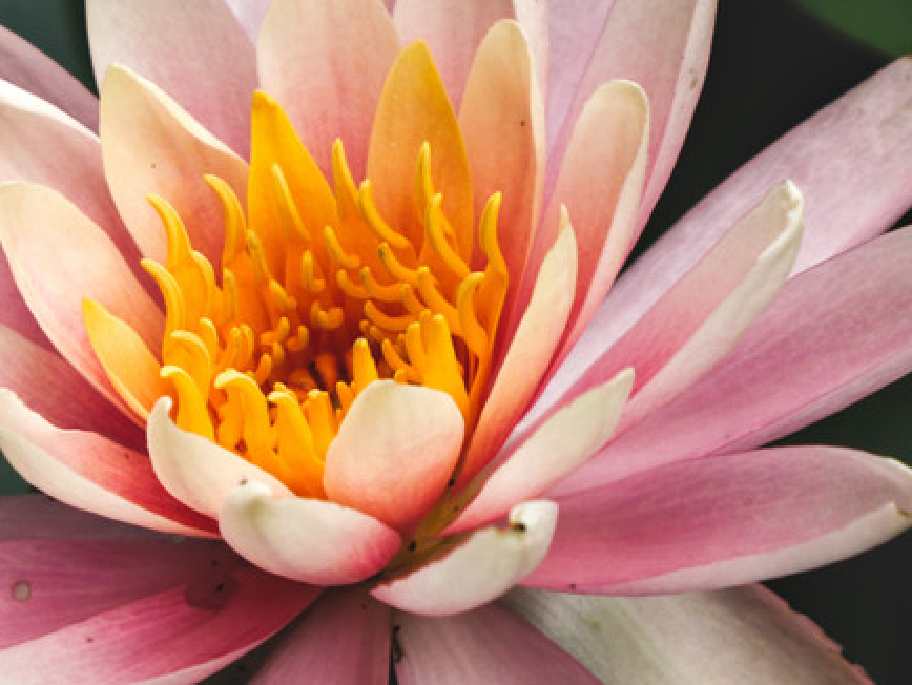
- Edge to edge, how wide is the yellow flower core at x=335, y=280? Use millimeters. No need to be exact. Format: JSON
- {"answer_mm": 30}
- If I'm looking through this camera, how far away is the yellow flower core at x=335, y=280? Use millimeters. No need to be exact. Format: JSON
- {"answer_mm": 221}
